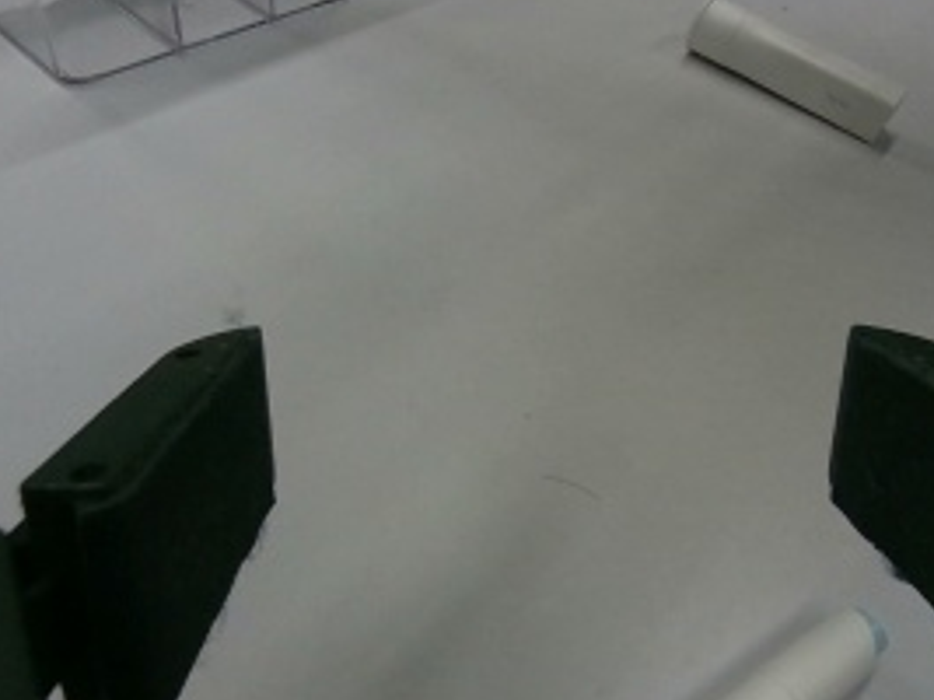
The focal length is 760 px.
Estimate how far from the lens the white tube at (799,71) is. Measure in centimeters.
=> 30.6
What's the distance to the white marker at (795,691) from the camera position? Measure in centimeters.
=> 14.4
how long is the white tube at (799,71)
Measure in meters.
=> 0.088
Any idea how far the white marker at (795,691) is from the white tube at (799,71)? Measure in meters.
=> 0.245
